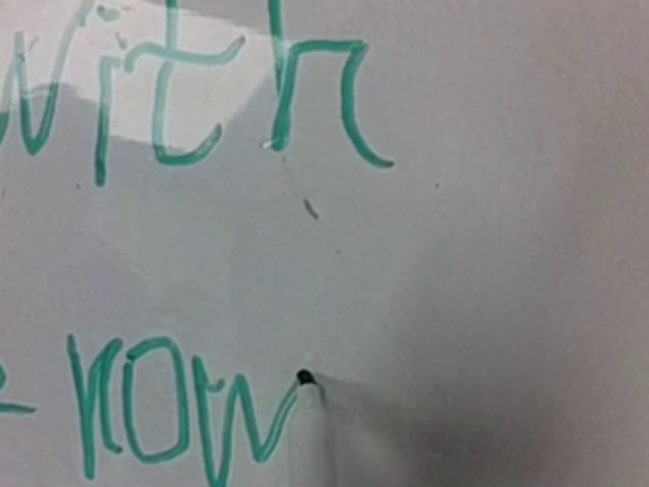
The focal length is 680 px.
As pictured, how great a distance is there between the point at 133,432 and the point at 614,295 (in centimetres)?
10.3

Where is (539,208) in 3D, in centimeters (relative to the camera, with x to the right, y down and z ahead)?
(3.9, -0.7, 12.1)

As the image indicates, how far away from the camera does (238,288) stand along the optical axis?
0.13m

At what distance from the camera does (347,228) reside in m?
0.12

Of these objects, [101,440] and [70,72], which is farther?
[101,440]

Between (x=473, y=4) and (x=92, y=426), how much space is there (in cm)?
11.4

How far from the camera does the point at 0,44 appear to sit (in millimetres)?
117

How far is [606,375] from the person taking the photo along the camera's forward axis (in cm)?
12.9

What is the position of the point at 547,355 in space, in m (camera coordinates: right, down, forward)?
(0.044, 0.022, 0.128)

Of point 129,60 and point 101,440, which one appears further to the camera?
point 101,440

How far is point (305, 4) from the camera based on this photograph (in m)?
0.11

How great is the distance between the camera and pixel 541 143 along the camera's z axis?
0.386 ft

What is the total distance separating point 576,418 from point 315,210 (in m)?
0.07

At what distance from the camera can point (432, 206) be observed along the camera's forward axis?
0.400 ft

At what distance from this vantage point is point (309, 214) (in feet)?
0.41

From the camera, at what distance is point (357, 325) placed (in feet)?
0.42

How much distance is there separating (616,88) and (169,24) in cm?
8.1

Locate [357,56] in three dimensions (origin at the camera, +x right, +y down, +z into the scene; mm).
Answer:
(6, -32, 115)

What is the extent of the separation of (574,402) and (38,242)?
0.371ft
